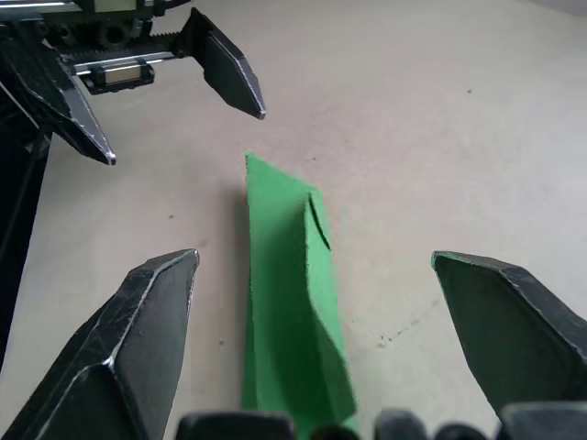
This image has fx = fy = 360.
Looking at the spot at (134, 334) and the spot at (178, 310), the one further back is the spot at (178, 310).
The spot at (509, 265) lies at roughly 0.079m from the camera.
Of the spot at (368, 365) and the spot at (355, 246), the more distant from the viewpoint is the spot at (355, 246).
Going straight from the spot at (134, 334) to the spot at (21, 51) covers 0.142m.
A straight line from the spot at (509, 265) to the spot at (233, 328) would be 0.121m long.
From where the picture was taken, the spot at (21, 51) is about 0.142m away.
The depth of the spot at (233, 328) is 0.165m.
